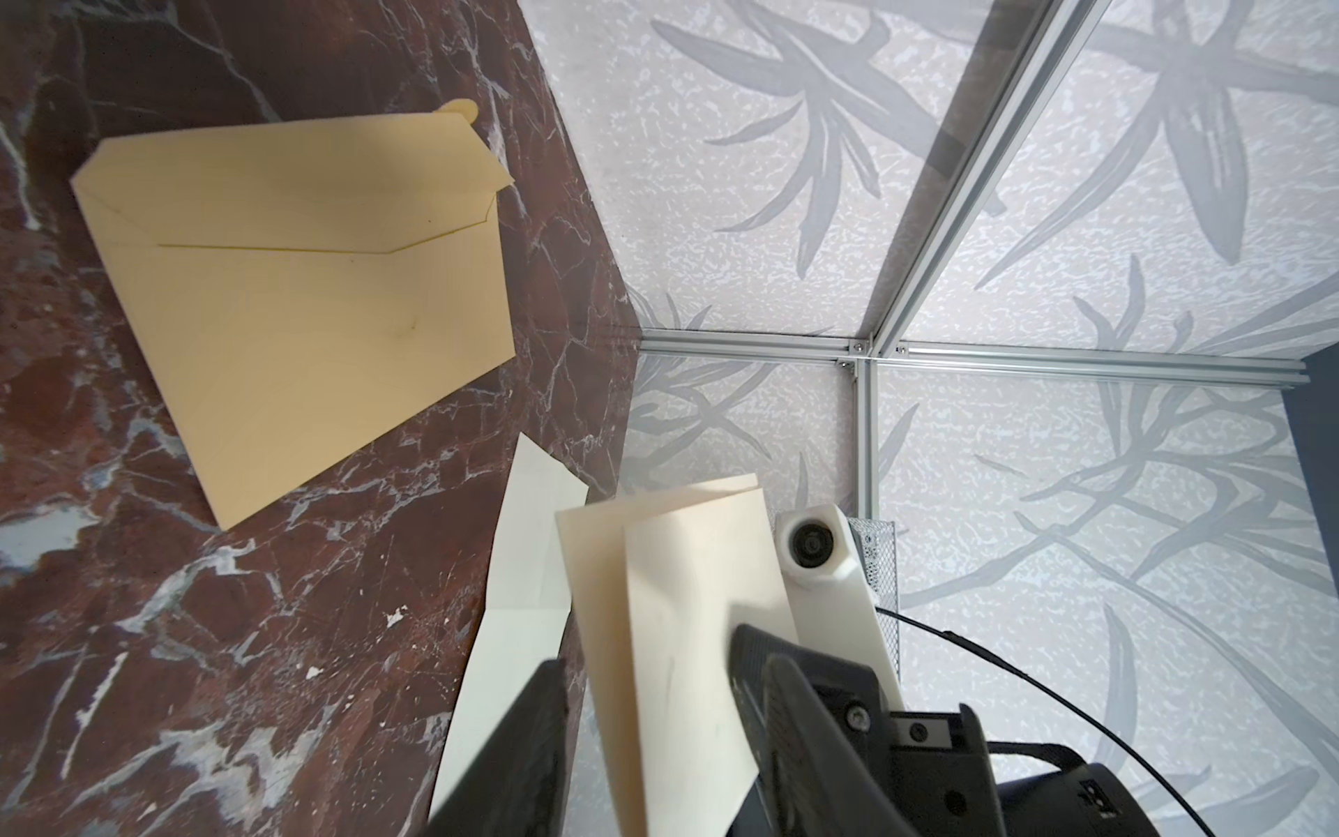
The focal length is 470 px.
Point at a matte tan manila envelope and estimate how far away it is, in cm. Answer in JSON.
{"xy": [300, 248], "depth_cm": 19.6}
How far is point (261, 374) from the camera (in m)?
0.184
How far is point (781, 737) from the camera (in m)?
0.083
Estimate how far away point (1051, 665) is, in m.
0.620
